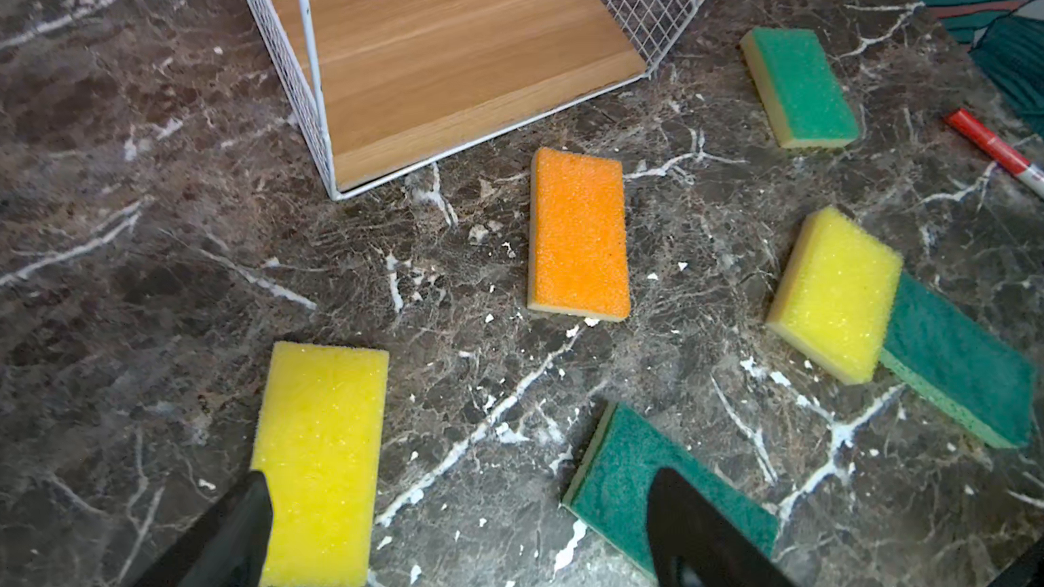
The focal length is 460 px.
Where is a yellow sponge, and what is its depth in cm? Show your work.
Location: (326, 389)
Edges: (252, 461), (376, 473)
Apparent size = √((376 - 252)² + (473 - 461)²) = 125 px
Actual size ≈ 6.8 cm
Distance = focal length · actual size / apparent size = 460 · 6.8 / 125 = 25.0 cm
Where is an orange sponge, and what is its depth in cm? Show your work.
Location: (579, 227)
Edges: (578, 315), (583, 155)
Apparent size = √((583 - 578)² + (315 - 155)²) = 160 px
Actual size ≈ 11.6 cm
Distance = focal length · actual size / apparent size = 460 · 11.6 / 160 = 33.4 cm
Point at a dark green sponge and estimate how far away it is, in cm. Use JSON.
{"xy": [628, 451], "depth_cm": 28.1}
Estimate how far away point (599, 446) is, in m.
0.283
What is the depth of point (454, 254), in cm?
33.4
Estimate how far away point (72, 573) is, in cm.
23.8
